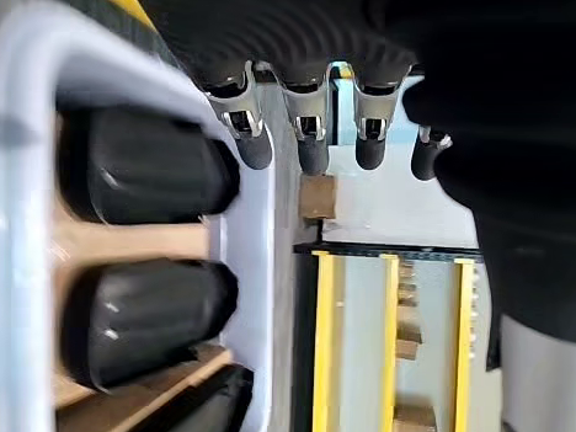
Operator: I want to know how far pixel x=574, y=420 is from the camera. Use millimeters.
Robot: 75
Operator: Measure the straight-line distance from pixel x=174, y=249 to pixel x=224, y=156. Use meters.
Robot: 0.13
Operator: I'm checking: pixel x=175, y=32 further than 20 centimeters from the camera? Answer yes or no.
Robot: No.
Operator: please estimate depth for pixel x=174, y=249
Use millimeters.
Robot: 443
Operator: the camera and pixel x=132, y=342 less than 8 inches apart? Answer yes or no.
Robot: No.
